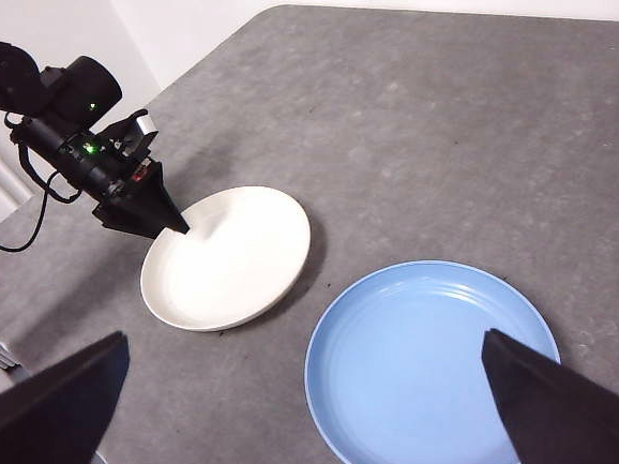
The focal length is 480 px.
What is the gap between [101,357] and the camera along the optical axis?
4.23 inches

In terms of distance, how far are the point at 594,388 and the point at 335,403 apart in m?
0.334

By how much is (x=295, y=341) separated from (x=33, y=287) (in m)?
0.382

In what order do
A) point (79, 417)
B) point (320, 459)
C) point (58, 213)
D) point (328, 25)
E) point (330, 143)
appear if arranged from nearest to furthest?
point (79, 417) → point (320, 459) → point (330, 143) → point (58, 213) → point (328, 25)

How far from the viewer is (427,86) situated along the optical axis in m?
0.673

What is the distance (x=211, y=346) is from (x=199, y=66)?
0.620 metres

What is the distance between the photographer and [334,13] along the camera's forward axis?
90.4 centimetres

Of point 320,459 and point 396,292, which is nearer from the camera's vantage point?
point 320,459

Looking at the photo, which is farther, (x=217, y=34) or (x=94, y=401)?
(x=217, y=34)

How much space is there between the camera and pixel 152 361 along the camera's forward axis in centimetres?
49.8

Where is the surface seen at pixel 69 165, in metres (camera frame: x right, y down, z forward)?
(-0.241, -0.067, 0.484)

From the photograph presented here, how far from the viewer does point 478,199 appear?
515mm

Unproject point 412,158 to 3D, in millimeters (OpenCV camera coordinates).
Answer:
(125, -90, 587)

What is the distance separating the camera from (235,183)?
65.4 cm

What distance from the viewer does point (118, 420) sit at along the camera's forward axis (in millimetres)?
465

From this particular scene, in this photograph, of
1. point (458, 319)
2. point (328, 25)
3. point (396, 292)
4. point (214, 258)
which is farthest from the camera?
point (328, 25)

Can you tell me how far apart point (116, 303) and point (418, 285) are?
0.350 meters

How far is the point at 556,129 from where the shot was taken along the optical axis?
0.551 metres

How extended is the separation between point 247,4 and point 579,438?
1.136 metres

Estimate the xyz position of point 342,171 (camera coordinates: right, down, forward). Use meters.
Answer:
(0.041, -0.076, 0.608)

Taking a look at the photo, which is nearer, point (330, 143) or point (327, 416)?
point (327, 416)

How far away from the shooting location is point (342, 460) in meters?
0.361

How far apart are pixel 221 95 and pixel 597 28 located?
565 mm
